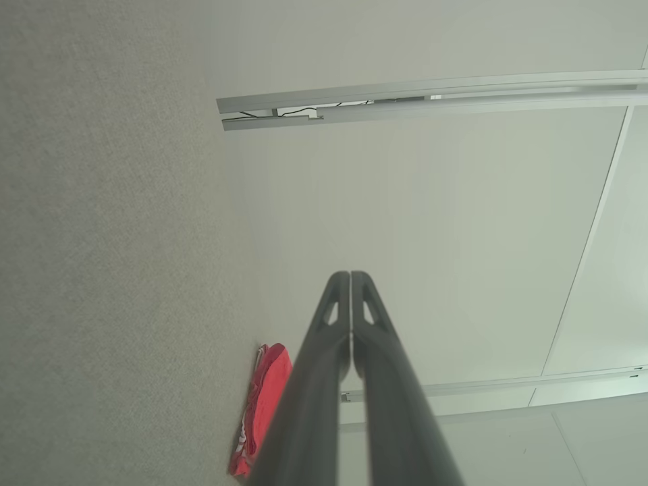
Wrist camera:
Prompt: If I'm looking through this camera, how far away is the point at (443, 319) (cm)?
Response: Around 84.4 centimeters

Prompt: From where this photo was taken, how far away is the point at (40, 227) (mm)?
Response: Around 185 millimeters

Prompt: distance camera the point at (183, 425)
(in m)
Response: Around 0.301 meters

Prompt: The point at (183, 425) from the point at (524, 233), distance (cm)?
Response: Around 74.7 centimeters

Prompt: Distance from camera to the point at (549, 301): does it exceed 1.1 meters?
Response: No

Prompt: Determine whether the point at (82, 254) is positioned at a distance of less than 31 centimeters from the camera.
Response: Yes

